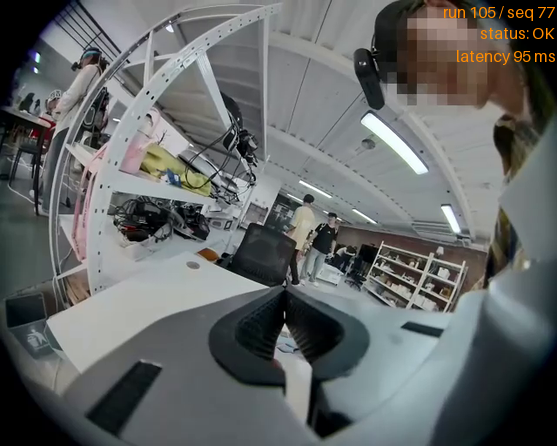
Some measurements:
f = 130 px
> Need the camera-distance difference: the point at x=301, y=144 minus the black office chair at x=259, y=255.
About 1.56 m
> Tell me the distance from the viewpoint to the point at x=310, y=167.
About 3.68 m
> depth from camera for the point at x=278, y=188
About 4.95 m
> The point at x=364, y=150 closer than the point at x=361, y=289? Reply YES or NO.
YES
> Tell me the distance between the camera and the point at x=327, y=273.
About 3.47 m
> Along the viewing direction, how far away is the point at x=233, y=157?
About 1.07 m
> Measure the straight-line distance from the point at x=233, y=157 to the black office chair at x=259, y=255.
About 0.90 m
